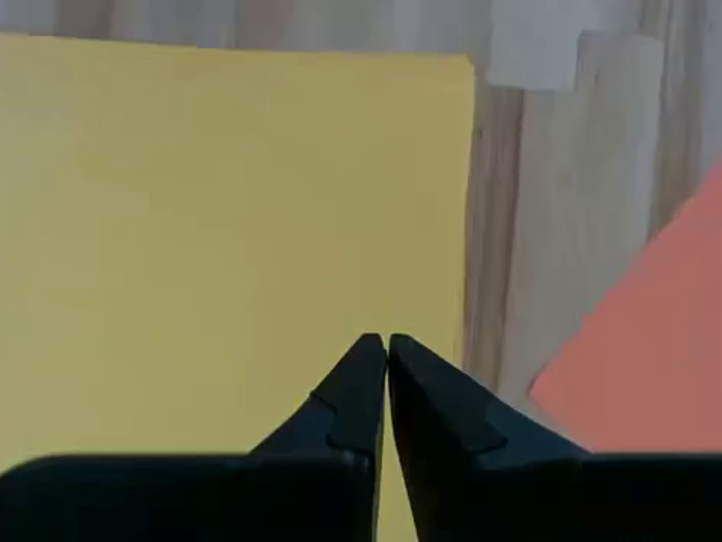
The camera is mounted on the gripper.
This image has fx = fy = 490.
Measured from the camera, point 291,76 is 25.2 centimeters away.
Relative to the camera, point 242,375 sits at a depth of 25.3 centimeters.
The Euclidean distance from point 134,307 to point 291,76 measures 14.6 centimeters.
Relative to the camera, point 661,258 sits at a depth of 26.0 centimeters.
